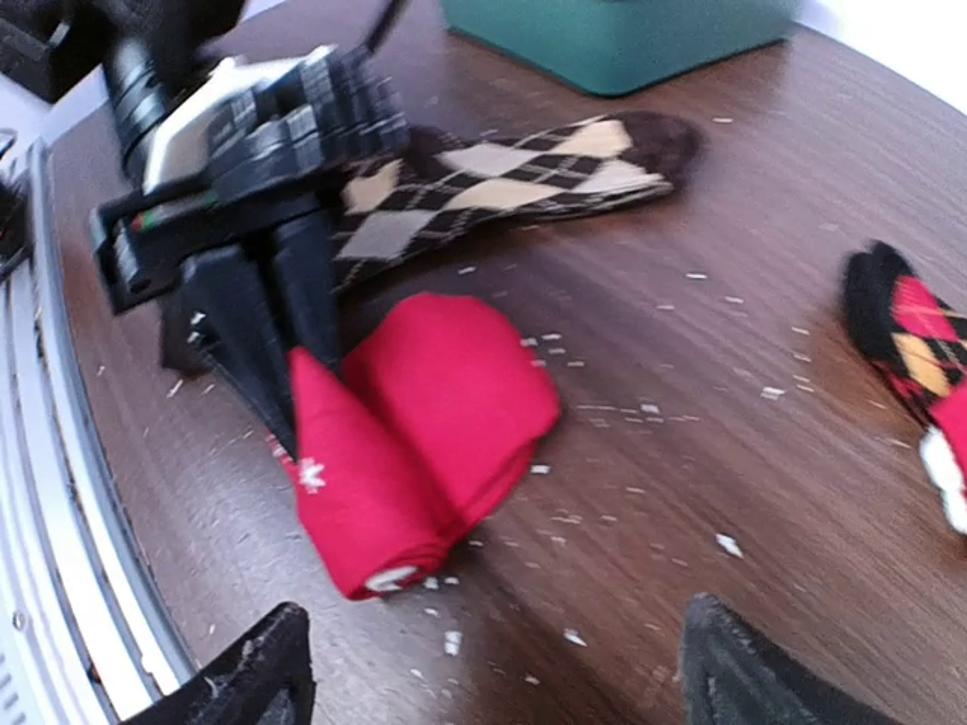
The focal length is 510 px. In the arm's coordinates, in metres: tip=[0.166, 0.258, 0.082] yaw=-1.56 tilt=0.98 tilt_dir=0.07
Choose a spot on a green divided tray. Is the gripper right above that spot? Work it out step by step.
Green divided tray: pixel (606, 46)
Where the gripper would land: (518, 641)
Gap right in the picture ~ 0.070 m
Gap up in the picture ~ 0.307 m
Picture right, in the arm's axes = (cos(yaw), sin(yaw)) = (cos(-1.56), sin(-1.56)) = (0.011, -1.000)
Picture up, in the arm's axes = (-sin(yaw), cos(yaw)) = (1.000, 0.011)
Move = gap right * picture right + gap up * picture up = 0.070 * (0.011, -1.000) + 0.307 * (1.000, 0.011) = (0.308, -0.067) m
Goal = tip + move = (0.166, 0.258) + (0.308, -0.067) = (0.474, 0.191) m
Length of the move = sqrt(0.308**2 + (-0.067)**2) = 0.315 m
Lined up (within 0.02 m)? 0.315 >= 0.02, so no
